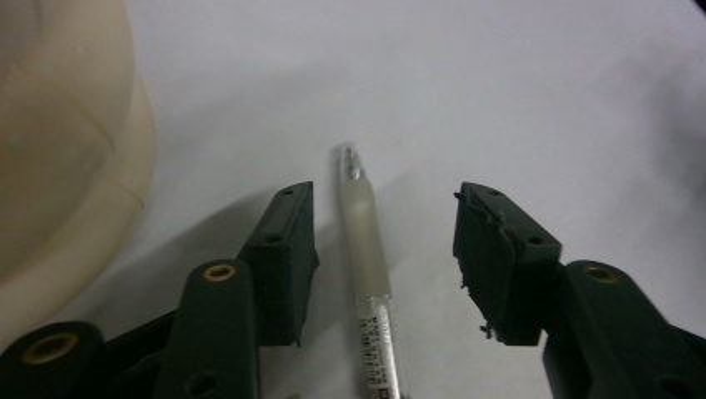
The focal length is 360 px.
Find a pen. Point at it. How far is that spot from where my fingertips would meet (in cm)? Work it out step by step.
Where the fingertips would meet: at (383, 224), depth ≈ 11.4 cm
Pen: at (367, 275), depth ≈ 11.3 cm
Ahead = object depth - fingertip depth = 11.3 - 11.4 = -0.1 cm
Right of the fingertips ≈ -0.5 cm
Down from the fingertips ≈ 1.6 cm
Total distance = sqrt(ahead^2 + right^2 + down^2) = sqrt((-0.1)^2 + (-0.5)^2 + 1.6^2) = 1.7 cm
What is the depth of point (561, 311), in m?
0.067
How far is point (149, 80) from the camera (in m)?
0.117
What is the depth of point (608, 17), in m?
0.242
